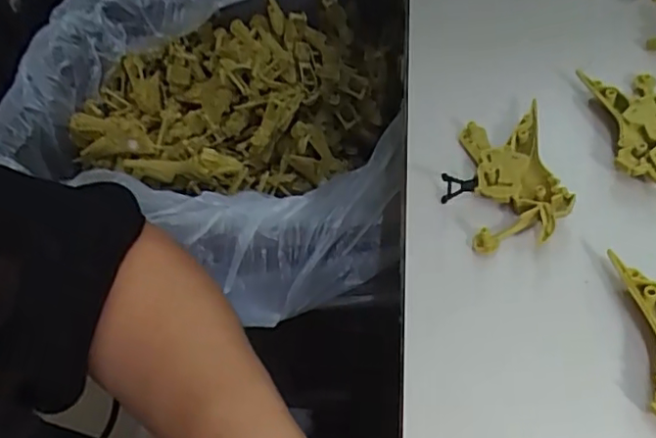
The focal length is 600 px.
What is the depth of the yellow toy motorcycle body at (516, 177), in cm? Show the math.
Edge pixels: (473, 121), (512, 235)
Real size ≈ 6.7 cm
Size in pixels = √((512 − 473)² + (235 − 121)²) = 120 px
Distance = focal length × real size / size in pixels = 600 × 6.7 / 120 = 33.5 cm
